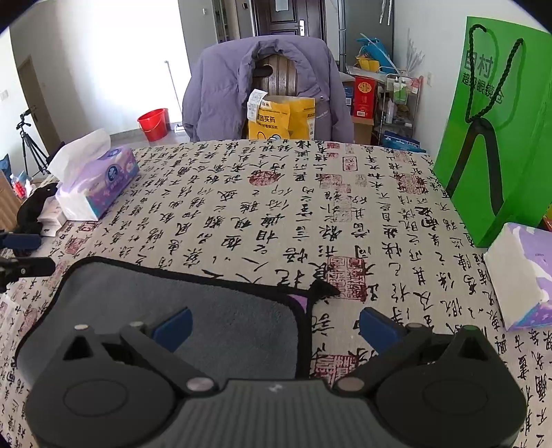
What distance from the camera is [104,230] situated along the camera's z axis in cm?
32.1

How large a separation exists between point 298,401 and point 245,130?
91.1cm

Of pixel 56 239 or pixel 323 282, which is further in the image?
pixel 56 239

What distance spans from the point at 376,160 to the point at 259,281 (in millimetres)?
285

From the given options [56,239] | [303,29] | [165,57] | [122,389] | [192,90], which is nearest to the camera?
[122,389]

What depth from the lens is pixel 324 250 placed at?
264mm

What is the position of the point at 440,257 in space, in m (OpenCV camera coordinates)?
(0.181, 0.010, 0.244)

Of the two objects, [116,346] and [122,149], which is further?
[122,149]

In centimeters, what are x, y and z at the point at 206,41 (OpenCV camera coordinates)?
(-80.2, -233.9, 211.6)

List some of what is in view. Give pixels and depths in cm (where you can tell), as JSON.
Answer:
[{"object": "green bag", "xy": [497, 131]}, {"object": "purple coat", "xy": [230, 86], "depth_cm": 71.0}]

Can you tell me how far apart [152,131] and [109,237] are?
8.506ft

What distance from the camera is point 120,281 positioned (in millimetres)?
244

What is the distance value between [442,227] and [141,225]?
39.4cm

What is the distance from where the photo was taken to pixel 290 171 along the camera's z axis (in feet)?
1.207

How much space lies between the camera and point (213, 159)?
1.371 feet

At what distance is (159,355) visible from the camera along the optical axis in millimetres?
65

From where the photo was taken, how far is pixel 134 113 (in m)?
2.455

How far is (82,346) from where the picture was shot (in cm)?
6.6
